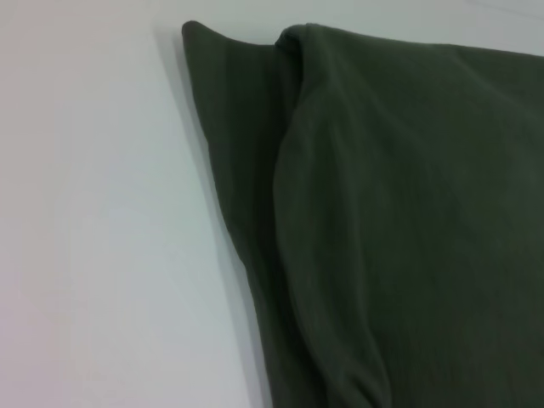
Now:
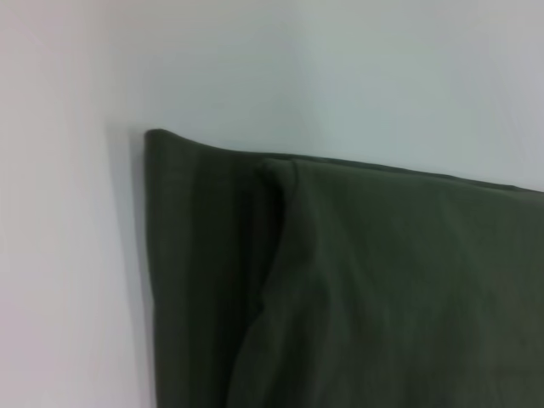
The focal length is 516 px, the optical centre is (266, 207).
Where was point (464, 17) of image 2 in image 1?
out of view
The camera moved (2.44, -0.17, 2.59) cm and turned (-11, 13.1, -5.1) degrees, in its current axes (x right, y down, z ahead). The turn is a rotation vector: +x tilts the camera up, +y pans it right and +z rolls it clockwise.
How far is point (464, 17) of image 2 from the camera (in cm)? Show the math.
Same point in image 1: out of view, so can't triangulate
Estimated depth ≈ 40.1 cm
